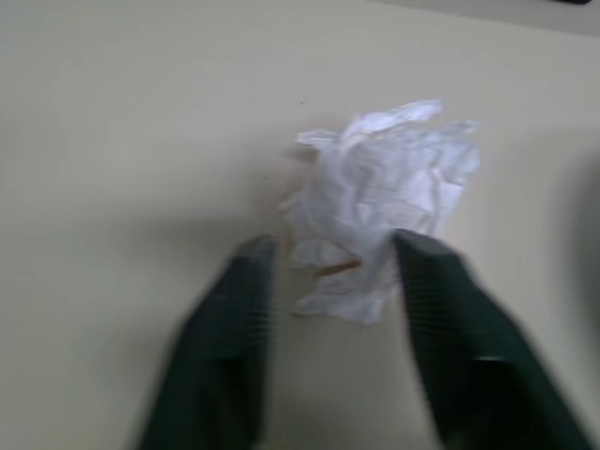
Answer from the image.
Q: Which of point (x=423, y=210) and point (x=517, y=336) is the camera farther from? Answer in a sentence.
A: Measured from the camera, the farther of point (x=423, y=210) and point (x=517, y=336) is point (x=423, y=210).
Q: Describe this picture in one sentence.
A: A crumpled white wad sits on a pale surface between two dark, blurry gripper fingers, with a small brown mark or piece showing low on the wad.
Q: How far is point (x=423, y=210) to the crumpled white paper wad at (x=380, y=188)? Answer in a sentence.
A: Measured in 3D, the distance from point (x=423, y=210) to the crumpled white paper wad at (x=380, y=188) is 16 mm.
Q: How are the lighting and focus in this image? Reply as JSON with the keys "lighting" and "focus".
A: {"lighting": "dim and soft, with faint shadows", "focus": "soft overall, with the gripper fingers very blurry"}
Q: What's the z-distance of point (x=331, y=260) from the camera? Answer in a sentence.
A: The depth of point (x=331, y=260) is 108 mm.
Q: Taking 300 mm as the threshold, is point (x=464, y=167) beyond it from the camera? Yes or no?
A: No
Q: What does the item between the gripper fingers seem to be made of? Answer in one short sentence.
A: It looks like thin, crumpled paper or tissue.
